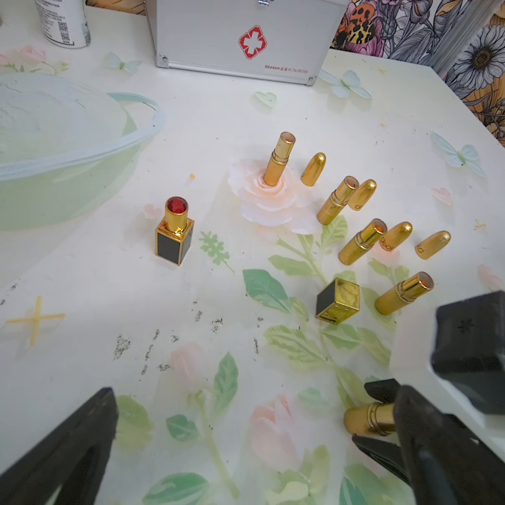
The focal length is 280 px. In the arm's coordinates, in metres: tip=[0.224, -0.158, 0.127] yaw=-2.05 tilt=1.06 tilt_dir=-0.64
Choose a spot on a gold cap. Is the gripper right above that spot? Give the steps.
Gold cap: at (314, 169)
Spot straight below the gripper: (209, 420)
Error right in the image: about 0.101 m
Error up in the image: about 0.243 m
Image right, in the arm's axes = (cos(yaw), sin(yaw)) = (cos(-2.05), sin(-2.05)) = (-0.461, -0.887)
Image up, in the arm's axes = (-sin(yaw), cos(yaw)) = (0.887, -0.461)
Move = error right * image right + error up * image up = 0.101 * (-0.461, -0.887) + 0.243 * (0.887, -0.461) = (0.169, -0.202) m
Goal = tip + move = (0.224, -0.158) + (0.169, -0.202) = (0.393, -0.360) m
Distance to move = sqrt(0.169^2 + (-0.202)^2) = 0.263 m
Lined up (within 0.02 m)? 0.263 >= 0.02, so no
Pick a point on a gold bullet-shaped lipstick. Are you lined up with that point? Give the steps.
Gold bullet-shaped lipstick: at (365, 239)
Spot straight below the gripper: (209, 420)
Error right in the image: about 0.132 m
Error up in the image: about 0.142 m
Image right, in the arm's axes = (cos(yaw), sin(yaw)) = (cos(-2.05), sin(-2.05)) = (-0.461, -0.887)
Image up, in the arm's axes = (-sin(yaw), cos(yaw)) = (0.887, -0.461)
Move = error right * image right + error up * image up = 0.132 * (-0.461, -0.887) + 0.142 * (0.887, -0.461) = (0.065, -0.183) m
Goal = tip + move = (0.224, -0.158) + (0.065, -0.183) = (0.289, -0.341) m
Distance to move = sqrt(0.065^2 + (-0.183)^2) = 0.194 m
Lined up (within 0.02 m)? 0.194 >= 0.02, so no
